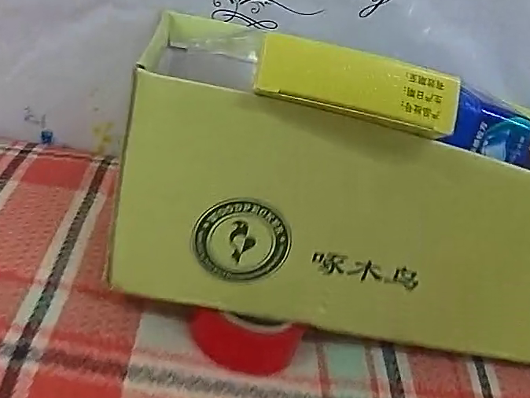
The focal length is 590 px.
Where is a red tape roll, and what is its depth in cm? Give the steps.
Position in the image: (250, 346)
Opposite edges: (192, 335), (294, 353)
Size in pixels = √((294 − 192)² + (353 − 335)²) = 104 px
True size ≈ 4.2 cm
Distance = focal length × true size ÷ size in pixels = 590 × 4.2 ÷ 104 = 23.8 cm
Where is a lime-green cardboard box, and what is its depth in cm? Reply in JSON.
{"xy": [268, 208], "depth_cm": 20.4}
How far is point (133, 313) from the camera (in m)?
0.245
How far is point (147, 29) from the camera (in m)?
0.317
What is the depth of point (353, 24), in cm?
30.8
